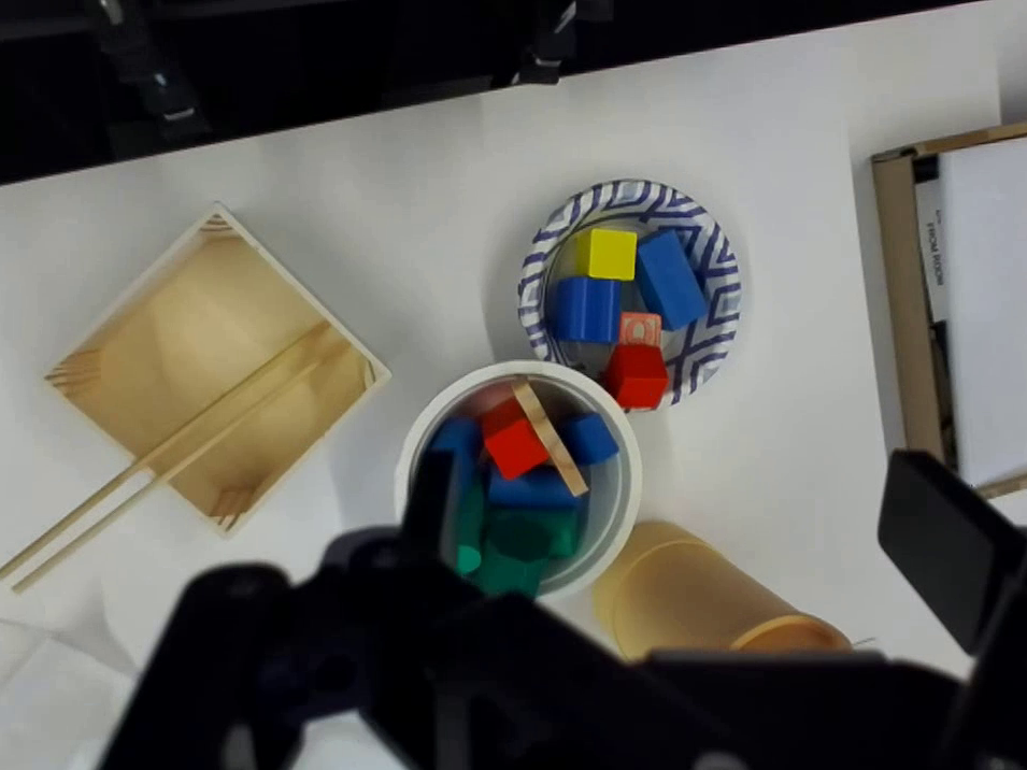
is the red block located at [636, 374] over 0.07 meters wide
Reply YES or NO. NO
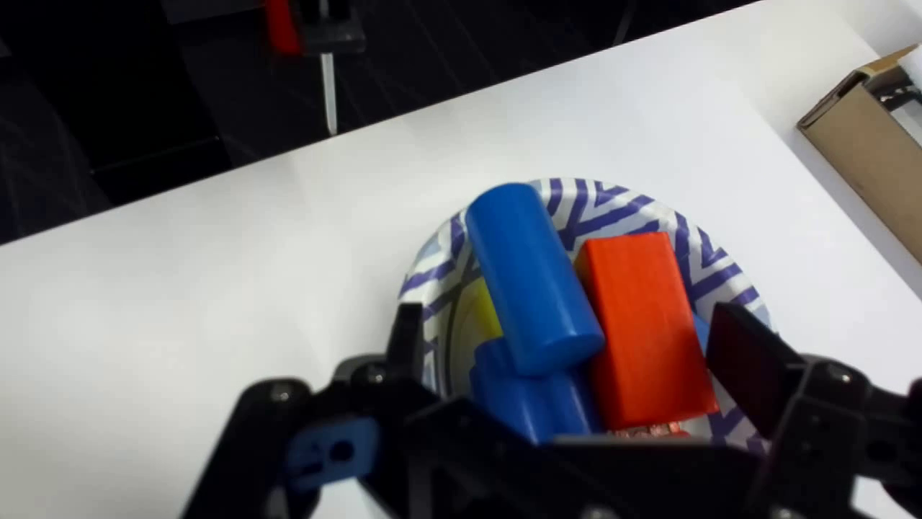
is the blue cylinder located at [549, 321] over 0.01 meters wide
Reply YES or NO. YES
